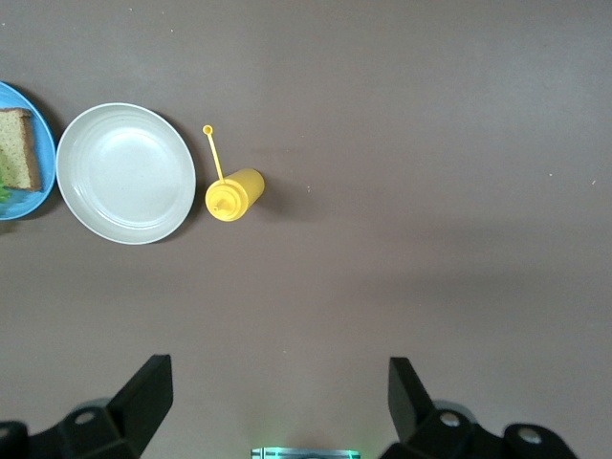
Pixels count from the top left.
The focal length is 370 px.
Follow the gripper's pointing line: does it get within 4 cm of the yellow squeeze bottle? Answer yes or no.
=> No
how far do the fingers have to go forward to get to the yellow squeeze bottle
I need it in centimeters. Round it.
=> 24
